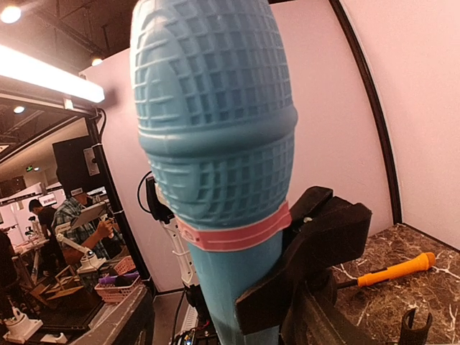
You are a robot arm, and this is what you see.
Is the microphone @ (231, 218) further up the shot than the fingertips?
Yes.
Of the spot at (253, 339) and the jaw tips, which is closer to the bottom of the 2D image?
The spot at (253, 339).
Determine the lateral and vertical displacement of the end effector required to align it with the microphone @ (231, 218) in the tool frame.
0.1 inches right; 1.4 inches up.
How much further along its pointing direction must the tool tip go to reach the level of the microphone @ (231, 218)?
Approx. 0.3 inches.
